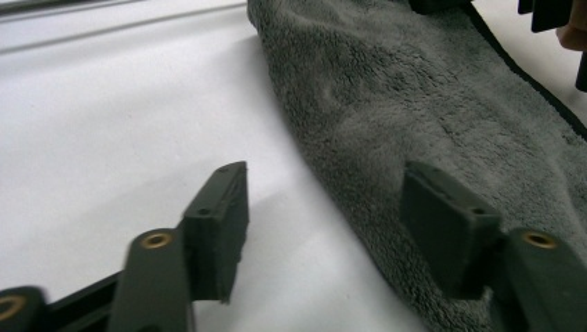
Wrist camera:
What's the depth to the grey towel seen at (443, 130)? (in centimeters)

Approx. 14 centimeters.

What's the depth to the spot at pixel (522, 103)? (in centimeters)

Approx. 18 centimeters.

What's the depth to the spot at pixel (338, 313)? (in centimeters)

Approx. 11 centimeters.

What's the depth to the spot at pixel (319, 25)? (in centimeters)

Approx. 15 centimeters.

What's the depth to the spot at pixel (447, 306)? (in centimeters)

Approx. 9 centimeters.

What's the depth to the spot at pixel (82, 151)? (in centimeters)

Approx. 12 centimeters.

